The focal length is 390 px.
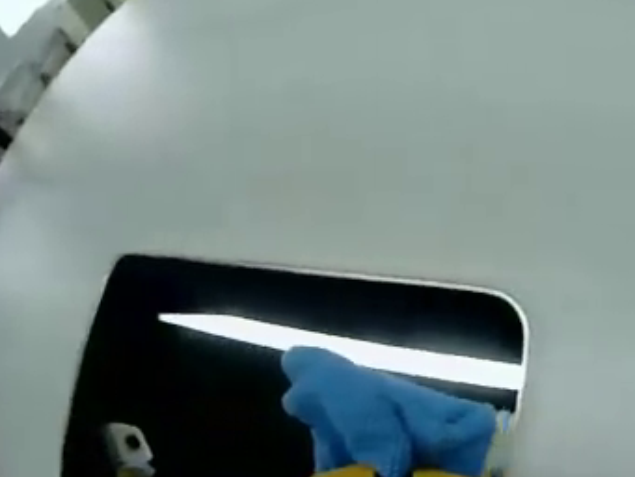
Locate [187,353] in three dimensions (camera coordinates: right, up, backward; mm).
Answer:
(-63, -52, -174)

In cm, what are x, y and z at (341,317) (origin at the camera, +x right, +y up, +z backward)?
(0.9, -3.1, -15.4)

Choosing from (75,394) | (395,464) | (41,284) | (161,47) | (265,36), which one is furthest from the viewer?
(161,47)

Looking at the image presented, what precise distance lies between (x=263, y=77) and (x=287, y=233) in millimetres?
144

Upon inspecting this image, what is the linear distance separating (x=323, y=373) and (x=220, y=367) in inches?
2.58

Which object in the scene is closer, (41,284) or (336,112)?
(336,112)

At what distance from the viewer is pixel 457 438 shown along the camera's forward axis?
9.7cm

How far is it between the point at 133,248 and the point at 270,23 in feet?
0.754

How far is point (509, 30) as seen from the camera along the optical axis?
8.55 inches

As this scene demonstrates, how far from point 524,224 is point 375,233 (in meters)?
0.066

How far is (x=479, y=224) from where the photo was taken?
0.158m

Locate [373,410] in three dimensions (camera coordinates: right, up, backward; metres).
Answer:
(0.015, -0.049, -0.105)

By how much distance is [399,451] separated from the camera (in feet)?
0.308

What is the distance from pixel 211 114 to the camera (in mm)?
270

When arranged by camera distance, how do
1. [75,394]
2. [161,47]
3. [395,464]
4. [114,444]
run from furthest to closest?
[161,47] > [75,394] > [114,444] > [395,464]

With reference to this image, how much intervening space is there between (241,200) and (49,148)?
14.60 inches

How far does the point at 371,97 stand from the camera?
0.219 metres

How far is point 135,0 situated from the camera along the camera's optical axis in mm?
661

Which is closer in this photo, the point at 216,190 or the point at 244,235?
the point at 244,235

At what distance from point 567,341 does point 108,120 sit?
41.5 cm

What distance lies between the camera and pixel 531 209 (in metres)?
0.153

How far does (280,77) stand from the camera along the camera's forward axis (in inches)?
10.37

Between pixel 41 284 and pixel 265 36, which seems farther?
pixel 265 36
